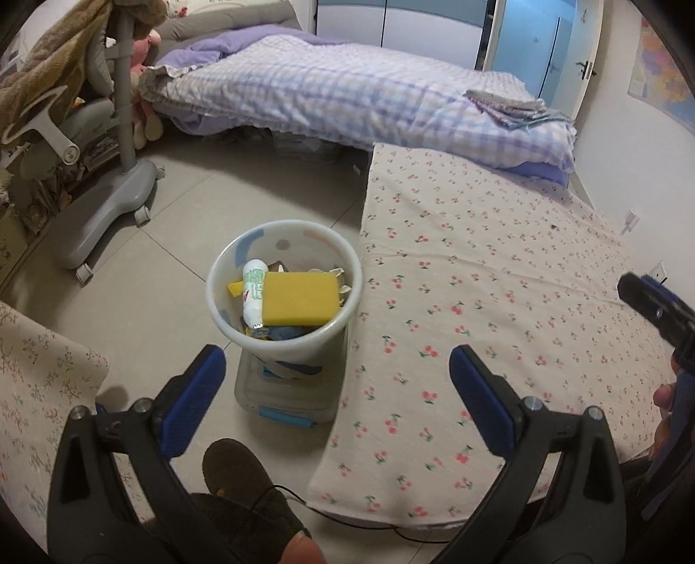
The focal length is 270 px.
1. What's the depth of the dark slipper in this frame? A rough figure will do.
Approximately 0.33 m.
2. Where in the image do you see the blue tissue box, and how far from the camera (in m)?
No blue tissue box in view, so I can't say.
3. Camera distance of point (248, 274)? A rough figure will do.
I'd say 0.34 m.
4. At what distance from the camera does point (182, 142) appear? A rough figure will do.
Somewhere near 1.16 m.
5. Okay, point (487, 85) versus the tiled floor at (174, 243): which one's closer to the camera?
The tiled floor at (174, 243), I think.
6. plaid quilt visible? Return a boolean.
true
